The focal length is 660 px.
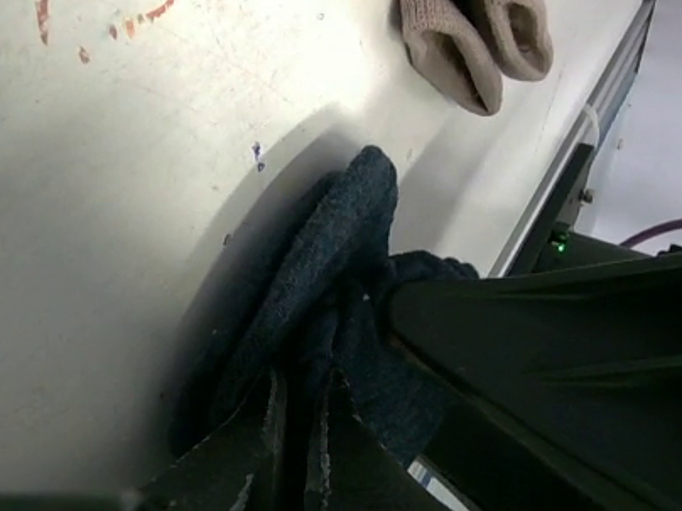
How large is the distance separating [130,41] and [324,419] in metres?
0.062

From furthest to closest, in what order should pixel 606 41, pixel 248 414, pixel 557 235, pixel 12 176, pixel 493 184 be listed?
pixel 606 41 → pixel 557 235 → pixel 493 184 → pixel 248 414 → pixel 12 176

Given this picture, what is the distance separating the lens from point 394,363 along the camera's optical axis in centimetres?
15.7

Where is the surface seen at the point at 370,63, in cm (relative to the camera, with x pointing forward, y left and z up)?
(15.0, -0.7, 4.3)

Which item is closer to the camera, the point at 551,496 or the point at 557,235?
the point at 551,496

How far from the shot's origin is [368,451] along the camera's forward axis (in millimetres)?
92

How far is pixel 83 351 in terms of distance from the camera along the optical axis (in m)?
0.098

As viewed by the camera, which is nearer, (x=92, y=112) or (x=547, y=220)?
(x=92, y=112)

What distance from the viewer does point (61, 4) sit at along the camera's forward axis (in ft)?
0.255

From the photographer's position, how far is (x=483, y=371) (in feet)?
0.457

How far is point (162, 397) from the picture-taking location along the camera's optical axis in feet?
0.391

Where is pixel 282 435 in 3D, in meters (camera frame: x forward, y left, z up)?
(0.103, 0.009, -0.029)

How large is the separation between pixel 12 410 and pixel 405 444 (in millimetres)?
103

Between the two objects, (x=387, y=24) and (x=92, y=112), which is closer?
(x=92, y=112)

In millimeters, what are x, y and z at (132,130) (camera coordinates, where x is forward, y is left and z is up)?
(94, 29, 17)

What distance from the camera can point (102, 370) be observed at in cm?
10.3

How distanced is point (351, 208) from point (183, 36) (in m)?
0.056

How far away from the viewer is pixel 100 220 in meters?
0.093

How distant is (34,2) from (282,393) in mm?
75

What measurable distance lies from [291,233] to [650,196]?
2.076 feet

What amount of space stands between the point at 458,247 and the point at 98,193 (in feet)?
0.639

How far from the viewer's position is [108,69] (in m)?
0.087

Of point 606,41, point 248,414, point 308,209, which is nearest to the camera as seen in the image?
point 248,414
